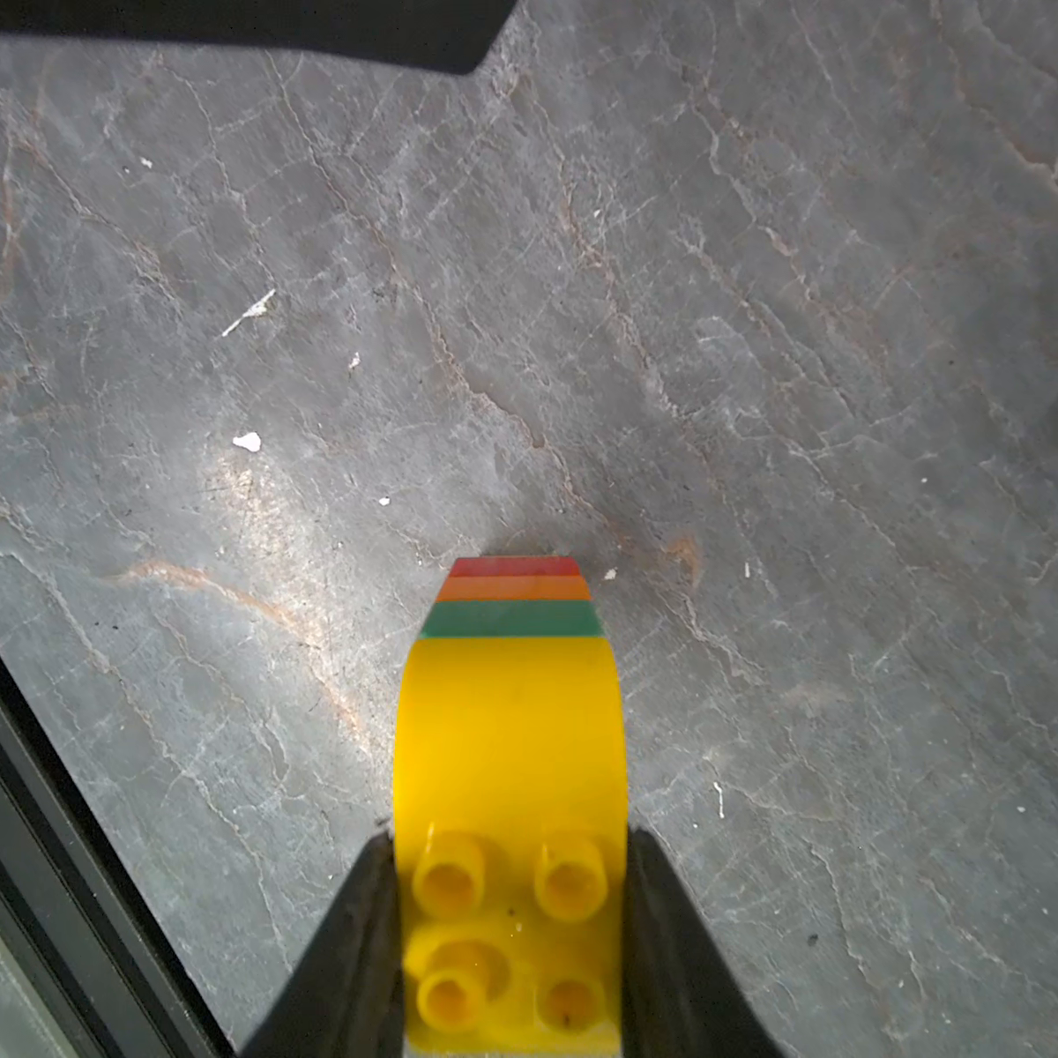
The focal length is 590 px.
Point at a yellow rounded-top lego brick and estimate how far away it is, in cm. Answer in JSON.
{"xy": [512, 747], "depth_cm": 8.2}
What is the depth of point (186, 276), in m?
0.22
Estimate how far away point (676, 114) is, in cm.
20.5
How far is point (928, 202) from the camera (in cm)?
20.7
